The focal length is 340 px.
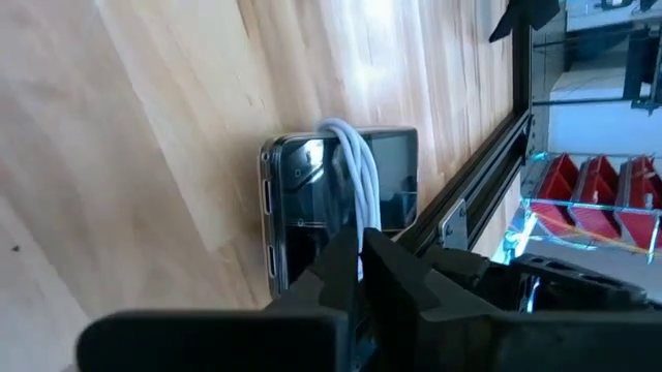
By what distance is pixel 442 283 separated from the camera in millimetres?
68

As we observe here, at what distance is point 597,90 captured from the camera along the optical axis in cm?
325.7

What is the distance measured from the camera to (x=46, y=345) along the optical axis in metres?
0.100

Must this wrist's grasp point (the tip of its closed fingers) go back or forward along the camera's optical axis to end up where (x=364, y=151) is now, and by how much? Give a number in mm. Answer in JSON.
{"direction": "forward", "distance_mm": 40}

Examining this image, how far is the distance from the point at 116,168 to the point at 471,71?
35.3cm

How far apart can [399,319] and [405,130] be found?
0.137 metres

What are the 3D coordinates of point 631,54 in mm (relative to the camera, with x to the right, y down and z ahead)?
(2394, -1056, 2645)

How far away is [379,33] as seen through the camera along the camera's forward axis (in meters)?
0.217

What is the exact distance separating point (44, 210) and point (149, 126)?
0.039m

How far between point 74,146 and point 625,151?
4481 millimetres

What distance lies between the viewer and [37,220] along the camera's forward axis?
0.312 feet

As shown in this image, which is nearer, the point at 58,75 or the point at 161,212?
the point at 58,75

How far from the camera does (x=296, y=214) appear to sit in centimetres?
13.8

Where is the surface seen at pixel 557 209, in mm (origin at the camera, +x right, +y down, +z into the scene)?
(2132, 211, 3131)

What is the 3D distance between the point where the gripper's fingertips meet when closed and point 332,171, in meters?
0.046

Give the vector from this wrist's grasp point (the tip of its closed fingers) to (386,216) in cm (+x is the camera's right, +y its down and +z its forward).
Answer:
(1.9, -0.3, 7.1)

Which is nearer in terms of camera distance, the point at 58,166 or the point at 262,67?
the point at 58,166

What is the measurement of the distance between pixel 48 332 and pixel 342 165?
0.116 m

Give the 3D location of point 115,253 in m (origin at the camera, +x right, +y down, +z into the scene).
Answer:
(-0.072, 0.023, 0.112)

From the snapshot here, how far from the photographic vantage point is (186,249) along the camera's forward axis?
13.2 cm

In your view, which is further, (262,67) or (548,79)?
(548,79)

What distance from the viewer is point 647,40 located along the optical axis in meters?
2.558

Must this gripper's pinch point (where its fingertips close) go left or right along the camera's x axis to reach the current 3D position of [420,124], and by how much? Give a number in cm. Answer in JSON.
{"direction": "right", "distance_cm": 6.4}

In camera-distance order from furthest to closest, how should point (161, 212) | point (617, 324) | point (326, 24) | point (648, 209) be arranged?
point (648, 209), point (326, 24), point (161, 212), point (617, 324)

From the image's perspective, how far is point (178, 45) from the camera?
0.120 m

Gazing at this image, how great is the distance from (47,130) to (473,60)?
1.228 feet

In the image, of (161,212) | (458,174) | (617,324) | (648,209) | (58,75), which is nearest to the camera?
(617,324)
